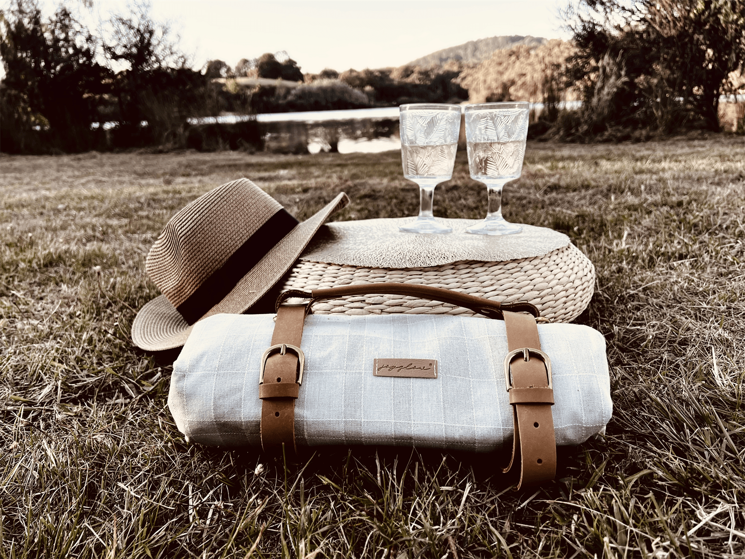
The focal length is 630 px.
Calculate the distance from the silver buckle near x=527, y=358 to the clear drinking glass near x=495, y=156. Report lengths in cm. 30.5 cm
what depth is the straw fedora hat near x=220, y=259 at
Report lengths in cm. 81.2 cm
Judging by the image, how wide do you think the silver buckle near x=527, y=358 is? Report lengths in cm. 4.3 cm
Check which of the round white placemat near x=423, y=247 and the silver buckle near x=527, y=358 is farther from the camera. The round white placemat
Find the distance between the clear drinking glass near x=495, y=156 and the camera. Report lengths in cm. 78.5 cm
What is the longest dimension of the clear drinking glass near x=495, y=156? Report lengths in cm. 16.3 cm
